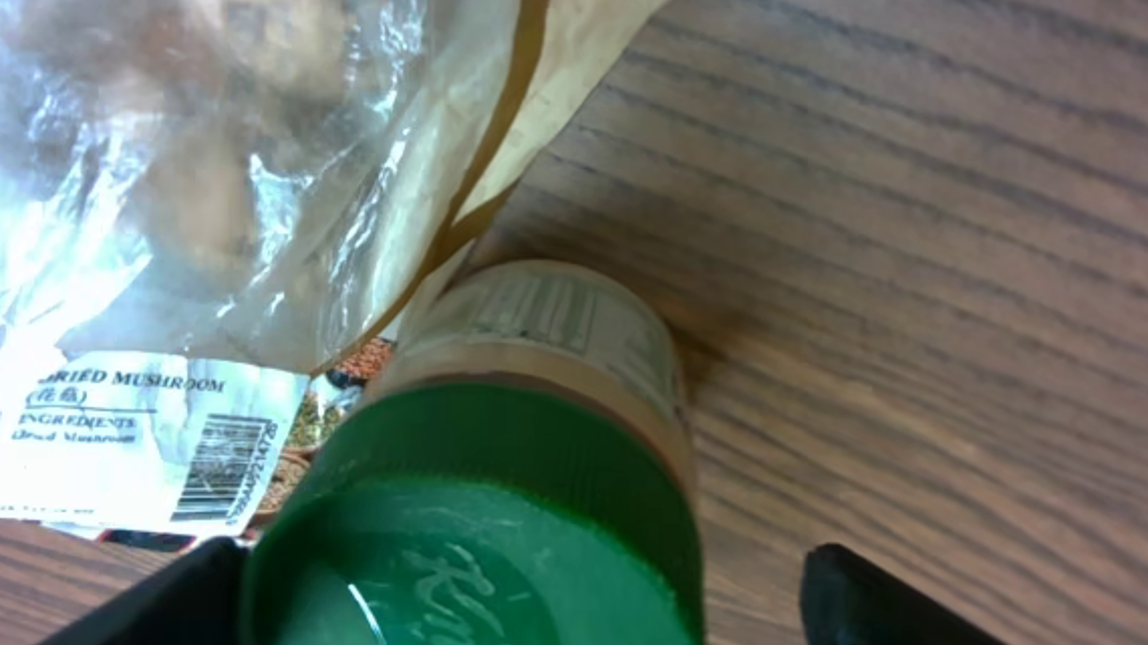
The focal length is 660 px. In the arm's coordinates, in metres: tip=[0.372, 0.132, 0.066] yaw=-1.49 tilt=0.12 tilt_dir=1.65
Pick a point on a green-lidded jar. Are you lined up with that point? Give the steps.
Green-lidded jar: at (476, 567)
Spot straight below the gripper: (542, 576)
Error right in the image ≈ -0.006 m
Error up in the image ≈ 0.017 m
Image right, in the arm's axes = (cos(yaw), sin(yaw)) = (cos(-1.49), sin(-1.49)) = (0.081, -0.997)
Image up, in the arm's axes = (-sin(yaw), cos(yaw)) = (0.997, 0.081)
Move = error right × image right + error up × image up = -0.006 × (0.081, -0.997) + 0.017 × (0.997, 0.081) = (0.016, 0.007) m
Goal = tip + move = (0.372, 0.132) + (0.016, 0.007) = (0.388, 0.139) m
Length of the move = √(0.016² + 0.007²) = 0.017 m
Lined up (within 0.02 m)? 0.017 < 0.02, so yes
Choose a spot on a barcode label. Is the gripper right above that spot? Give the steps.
Barcode label: at (234, 432)
Spot straight below the gripper: (542, 576)
Error right in the image ≈ -0.065 m
Error up in the image ≈ 0.000 m
Image right, in the arm's axes = (cos(yaw), sin(yaw)) = (cos(-1.49), sin(-1.49)) = (0.081, -0.997)
Image up, in the arm's axes = (-sin(yaw), cos(yaw)) = (0.997, 0.081)
Move = error right × image right + error up × image up = -0.065 × (0.081, -0.997) + 0.000 × (0.997, 0.081) = (-0.005, 0.065) m
Goal = tip + move = (0.372, 0.132) + (-0.005, 0.065) = (0.367, 0.197) m
Length of the move = √((-0.005)² + 0.065²) = 0.065 m
Lined up (within 0.02 m)? 0.065 ≥ 0.02, so no
